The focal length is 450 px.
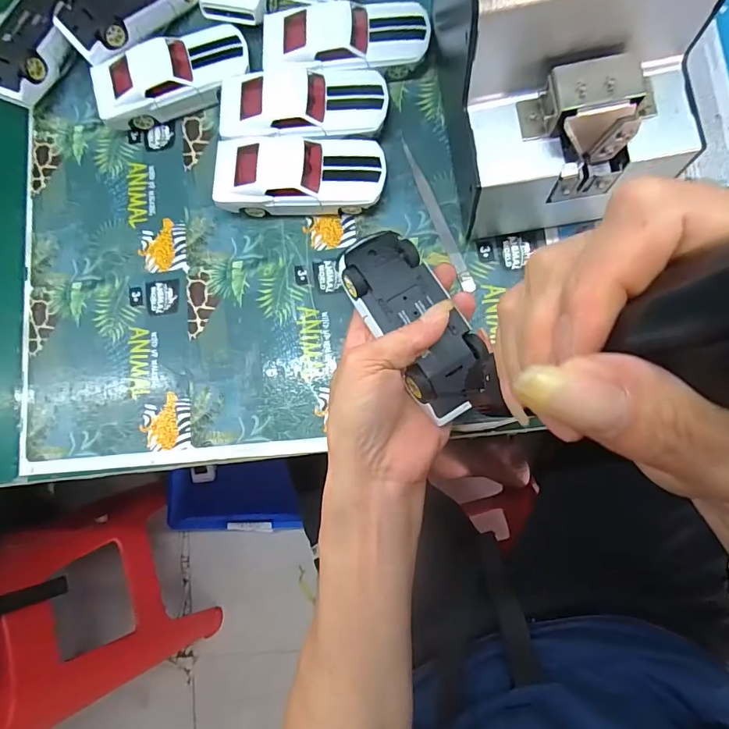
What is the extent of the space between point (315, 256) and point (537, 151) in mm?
170

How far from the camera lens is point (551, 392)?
9.9 centimetres

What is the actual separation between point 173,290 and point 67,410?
12.8 cm

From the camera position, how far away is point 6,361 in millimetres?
371

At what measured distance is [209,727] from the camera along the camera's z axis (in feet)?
3.404

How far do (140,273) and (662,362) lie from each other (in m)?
0.373

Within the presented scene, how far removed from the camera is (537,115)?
0.851 feet

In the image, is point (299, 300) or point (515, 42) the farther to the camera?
point (299, 300)

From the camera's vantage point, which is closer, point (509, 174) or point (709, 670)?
point (509, 174)

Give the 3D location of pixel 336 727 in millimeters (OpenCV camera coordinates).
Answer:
(-17, 218, 271)

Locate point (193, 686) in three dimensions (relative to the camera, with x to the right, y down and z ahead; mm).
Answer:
(-395, 742, 1041)

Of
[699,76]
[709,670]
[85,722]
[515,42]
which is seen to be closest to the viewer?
[515,42]

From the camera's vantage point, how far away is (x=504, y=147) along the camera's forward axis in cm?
26.4

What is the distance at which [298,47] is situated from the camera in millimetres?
344

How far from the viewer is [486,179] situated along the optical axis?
0.262 metres

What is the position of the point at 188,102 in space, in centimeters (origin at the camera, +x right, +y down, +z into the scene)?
(-14.3, -21.3, 36.8)

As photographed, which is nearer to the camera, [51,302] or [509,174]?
[509,174]

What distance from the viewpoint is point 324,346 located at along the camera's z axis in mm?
344

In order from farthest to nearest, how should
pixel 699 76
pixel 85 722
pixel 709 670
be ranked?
pixel 85 722
pixel 709 670
pixel 699 76

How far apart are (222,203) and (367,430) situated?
215mm

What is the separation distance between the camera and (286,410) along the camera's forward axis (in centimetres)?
34.2

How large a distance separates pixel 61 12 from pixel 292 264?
0.910 ft

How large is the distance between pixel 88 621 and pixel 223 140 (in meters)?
1.302
